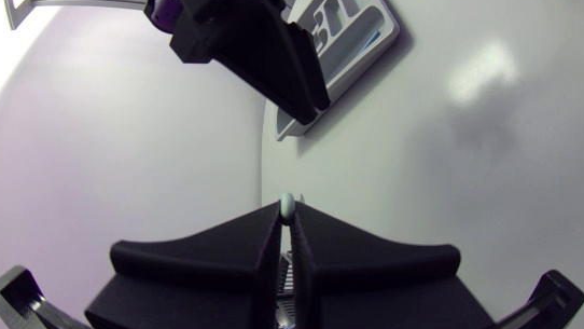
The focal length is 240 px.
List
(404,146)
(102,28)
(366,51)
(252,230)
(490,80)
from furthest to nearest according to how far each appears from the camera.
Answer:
(102,28), (366,51), (404,146), (490,80), (252,230)

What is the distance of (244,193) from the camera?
0.78m

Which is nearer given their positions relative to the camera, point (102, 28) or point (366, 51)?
point (366, 51)

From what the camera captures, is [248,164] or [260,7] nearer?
[260,7]

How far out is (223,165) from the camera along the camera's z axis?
2.578ft

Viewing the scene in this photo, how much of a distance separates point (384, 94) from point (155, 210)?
2.178 feet

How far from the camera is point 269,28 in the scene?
0.13 metres

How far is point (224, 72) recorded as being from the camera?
931 millimetres

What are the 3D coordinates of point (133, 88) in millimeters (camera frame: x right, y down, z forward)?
(-584, -266, 728)

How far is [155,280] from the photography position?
0.04 m

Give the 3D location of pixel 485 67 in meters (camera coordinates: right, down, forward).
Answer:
(0.200, -0.094, 0.177)

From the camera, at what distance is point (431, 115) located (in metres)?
0.25

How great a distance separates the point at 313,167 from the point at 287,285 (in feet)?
0.83

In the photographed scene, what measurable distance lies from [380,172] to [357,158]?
59 millimetres

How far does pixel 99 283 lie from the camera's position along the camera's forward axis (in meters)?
0.47

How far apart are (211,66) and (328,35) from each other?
65.1cm

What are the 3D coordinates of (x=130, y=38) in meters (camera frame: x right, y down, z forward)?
(-0.704, -0.535, 0.788)

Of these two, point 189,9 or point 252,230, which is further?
point 189,9

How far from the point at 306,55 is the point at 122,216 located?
2.249ft

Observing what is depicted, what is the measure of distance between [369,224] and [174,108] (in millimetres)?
747

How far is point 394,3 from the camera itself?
0.983 ft

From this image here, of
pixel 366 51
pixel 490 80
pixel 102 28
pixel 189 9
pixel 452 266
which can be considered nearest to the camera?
pixel 452 266

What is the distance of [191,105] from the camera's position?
32.00 inches
